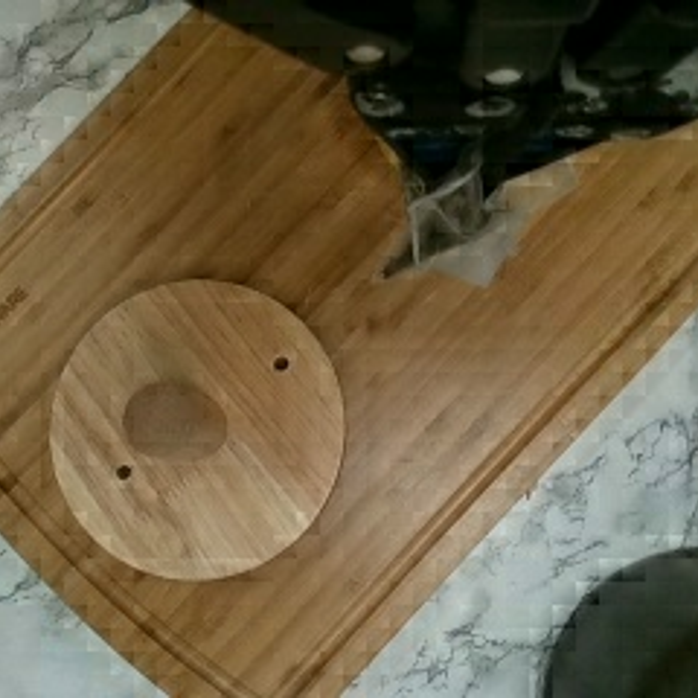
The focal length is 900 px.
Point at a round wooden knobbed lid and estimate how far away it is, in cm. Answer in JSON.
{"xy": [196, 428], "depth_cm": 37.4}
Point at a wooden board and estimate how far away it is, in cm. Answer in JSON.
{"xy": [280, 175], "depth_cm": 46.2}
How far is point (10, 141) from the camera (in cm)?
50.1
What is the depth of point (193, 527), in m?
0.421
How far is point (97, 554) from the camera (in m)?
0.449
